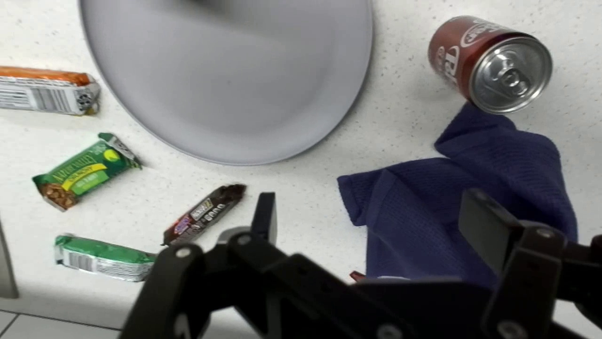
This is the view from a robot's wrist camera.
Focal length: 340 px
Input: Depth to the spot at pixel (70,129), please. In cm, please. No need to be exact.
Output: 38 cm
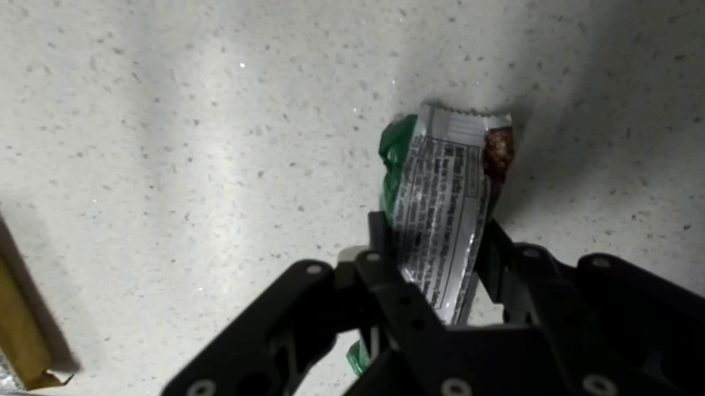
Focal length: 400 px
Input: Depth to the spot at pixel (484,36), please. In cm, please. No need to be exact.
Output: 14 cm
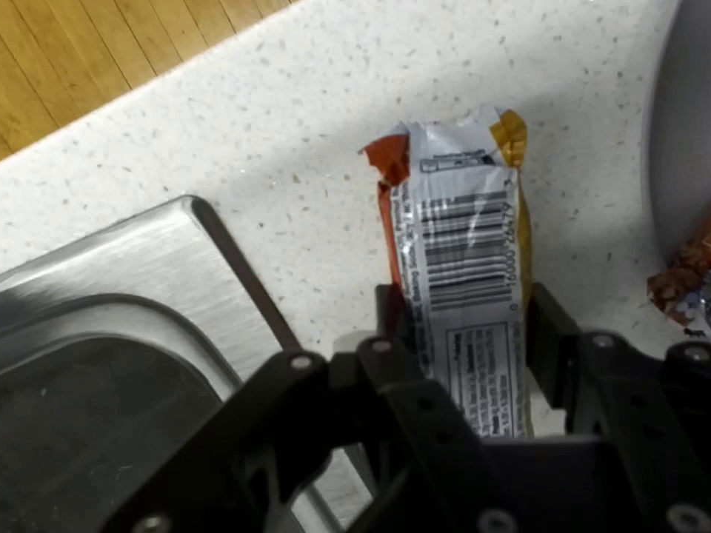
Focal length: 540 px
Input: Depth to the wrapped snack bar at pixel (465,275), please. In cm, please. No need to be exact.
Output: 15 cm
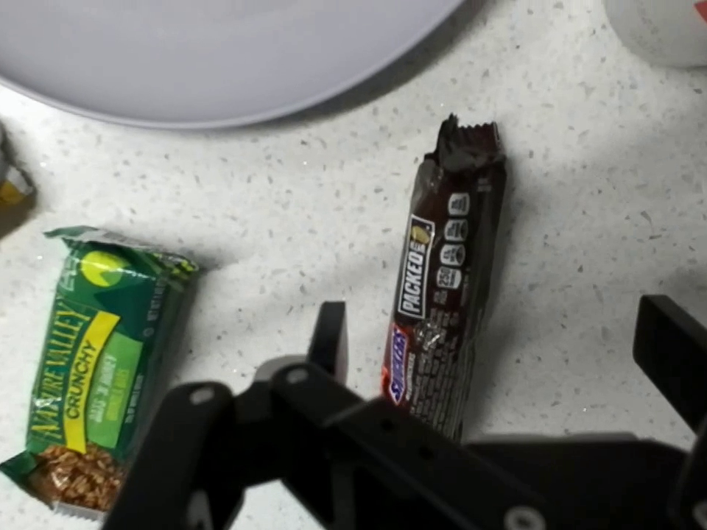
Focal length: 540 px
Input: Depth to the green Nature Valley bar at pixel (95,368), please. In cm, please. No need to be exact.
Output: 21 cm
